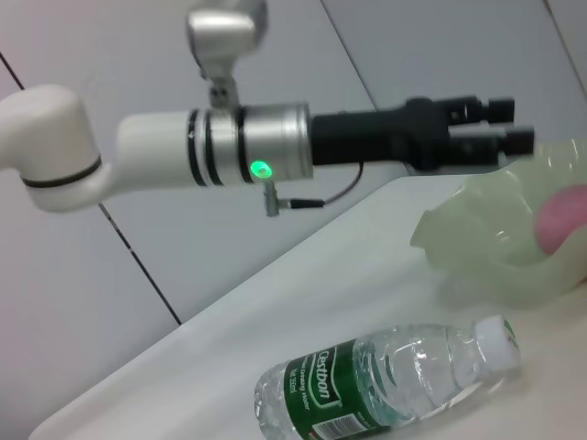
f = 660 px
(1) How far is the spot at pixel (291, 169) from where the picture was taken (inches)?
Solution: 18.1 in.
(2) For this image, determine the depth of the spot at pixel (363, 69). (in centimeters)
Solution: 94.7 cm.
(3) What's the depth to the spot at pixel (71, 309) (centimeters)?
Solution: 86.1 cm.
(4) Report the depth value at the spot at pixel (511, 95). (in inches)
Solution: 28.3 in.
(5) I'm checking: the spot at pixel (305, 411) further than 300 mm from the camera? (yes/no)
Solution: Yes.
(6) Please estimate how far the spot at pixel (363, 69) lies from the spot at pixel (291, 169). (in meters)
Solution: 0.529 m.
